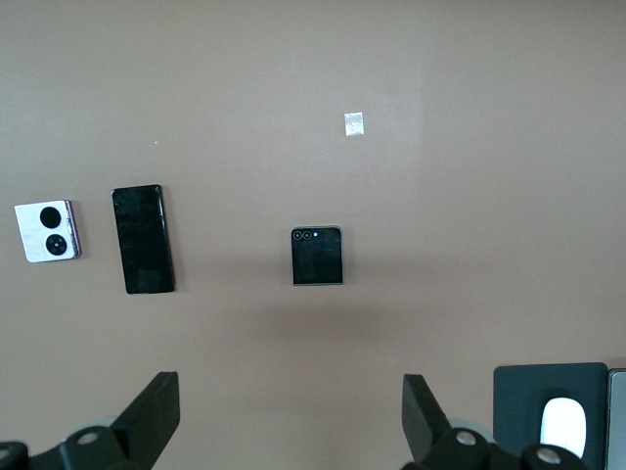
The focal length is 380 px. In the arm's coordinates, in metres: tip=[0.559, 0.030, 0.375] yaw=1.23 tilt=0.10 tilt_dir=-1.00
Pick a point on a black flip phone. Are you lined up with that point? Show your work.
Black flip phone: at (316, 256)
Going straight down, the gripper lands at: (325, 237)
Offset right in the image ≈ -0.013 m
Offset up in the image ≈ -0.025 m
Image right, in the arm's axes = (cos(yaw), sin(yaw)) = (cos(1.23), sin(1.23)) = (0.334, 0.942)
Image up, in the arm's axes = (-sin(yaw), cos(yaw)) = (-0.942, 0.334)
Move = offset right × image right + offset up × image up = -0.013 × (0.334, 0.942) + (-0.025) × (-0.942, 0.334) = (0.019, -0.021) m
New position = tip + move = (0.559, 0.030) + (0.019, -0.021) = (0.578, 0.009) m
Length of the move = √(0.019² + (-0.021)²) = 0.028 m
Lined up (within 0.02 m)? 0.028 ≥ 0.02, so no
